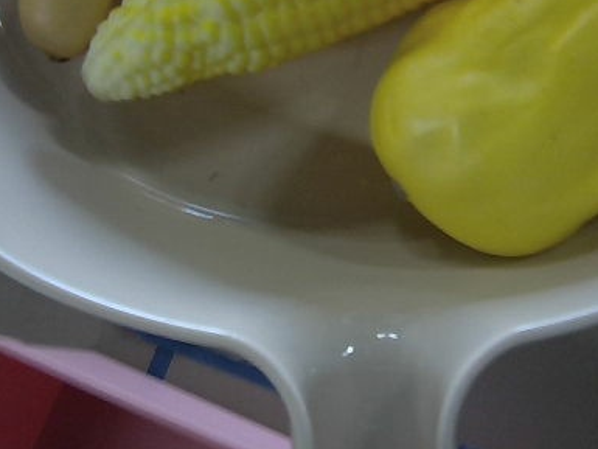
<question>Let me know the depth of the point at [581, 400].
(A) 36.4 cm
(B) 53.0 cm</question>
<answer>A</answer>
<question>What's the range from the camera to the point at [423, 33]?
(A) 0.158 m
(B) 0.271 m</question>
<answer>A</answer>
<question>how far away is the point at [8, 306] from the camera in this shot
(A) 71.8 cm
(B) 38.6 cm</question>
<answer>B</answer>
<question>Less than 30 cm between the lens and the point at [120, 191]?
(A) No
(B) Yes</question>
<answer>B</answer>
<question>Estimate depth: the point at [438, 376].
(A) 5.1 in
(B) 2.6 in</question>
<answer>A</answer>
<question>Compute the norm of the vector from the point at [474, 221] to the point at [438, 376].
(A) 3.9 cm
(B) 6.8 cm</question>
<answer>A</answer>
